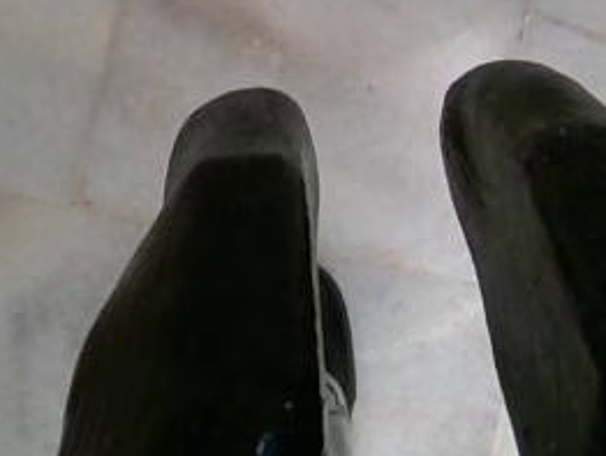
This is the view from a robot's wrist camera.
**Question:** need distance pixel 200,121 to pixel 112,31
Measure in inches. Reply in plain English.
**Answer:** Estimated: 22.9in.

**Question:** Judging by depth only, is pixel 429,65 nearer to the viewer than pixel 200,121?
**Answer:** No.

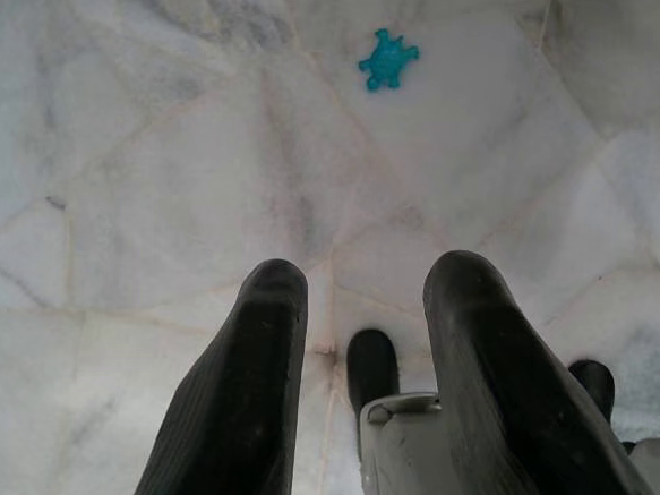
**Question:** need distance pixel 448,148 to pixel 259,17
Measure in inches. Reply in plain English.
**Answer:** Estimated: 13.5in.

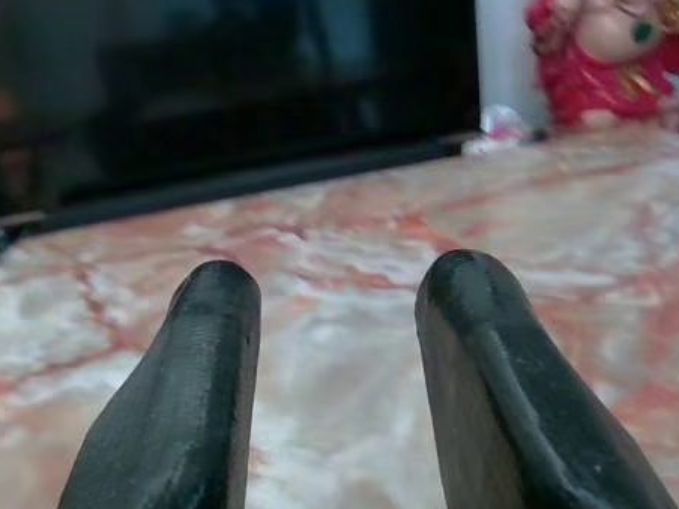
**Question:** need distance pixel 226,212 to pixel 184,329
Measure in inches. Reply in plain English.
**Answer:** Estimated: 27.5in.

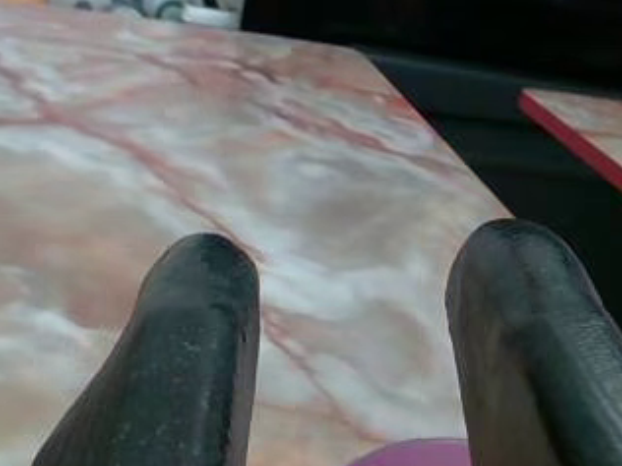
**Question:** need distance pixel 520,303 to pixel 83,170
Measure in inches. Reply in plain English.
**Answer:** Estimated: 15.8in.

